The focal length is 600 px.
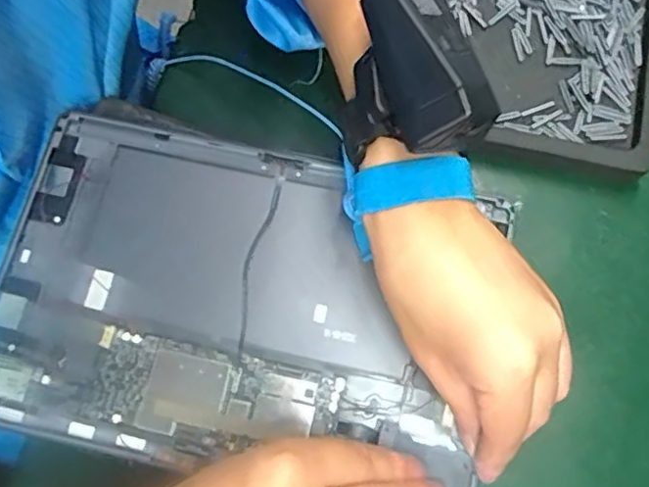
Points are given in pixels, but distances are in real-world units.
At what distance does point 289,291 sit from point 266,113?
111 millimetres

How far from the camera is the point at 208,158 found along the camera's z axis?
331 millimetres

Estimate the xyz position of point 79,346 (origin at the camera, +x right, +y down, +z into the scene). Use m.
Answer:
(-0.124, 0.052, 0.307)

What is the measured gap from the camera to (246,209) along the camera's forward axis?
32.6cm

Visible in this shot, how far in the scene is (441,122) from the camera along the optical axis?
213 millimetres

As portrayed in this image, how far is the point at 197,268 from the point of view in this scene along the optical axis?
1.050 ft

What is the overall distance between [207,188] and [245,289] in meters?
0.060

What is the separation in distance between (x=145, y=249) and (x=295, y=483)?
16.1 centimetres

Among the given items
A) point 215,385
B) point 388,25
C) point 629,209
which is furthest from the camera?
point 629,209

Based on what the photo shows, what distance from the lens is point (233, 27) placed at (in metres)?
0.365

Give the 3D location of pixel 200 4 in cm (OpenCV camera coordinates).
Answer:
(-7.7, -14.8, 36.9)

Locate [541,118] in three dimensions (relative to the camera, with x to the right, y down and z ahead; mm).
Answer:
(122, -70, 331)

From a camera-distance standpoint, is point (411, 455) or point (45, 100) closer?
point (411, 455)

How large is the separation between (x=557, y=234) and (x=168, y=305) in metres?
0.213

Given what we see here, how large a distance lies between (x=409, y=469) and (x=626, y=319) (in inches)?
5.78

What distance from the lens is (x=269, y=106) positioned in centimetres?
35.3

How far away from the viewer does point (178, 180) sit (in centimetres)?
33.0

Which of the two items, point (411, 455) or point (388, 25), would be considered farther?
point (411, 455)

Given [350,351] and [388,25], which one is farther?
[350,351]

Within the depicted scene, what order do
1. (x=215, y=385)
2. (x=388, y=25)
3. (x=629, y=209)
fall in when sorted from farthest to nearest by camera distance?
(x=629, y=209)
(x=215, y=385)
(x=388, y=25)

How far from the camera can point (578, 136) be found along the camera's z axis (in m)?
0.326

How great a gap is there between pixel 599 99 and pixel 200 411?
27.3 cm

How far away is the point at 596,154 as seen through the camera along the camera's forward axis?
1.050 feet
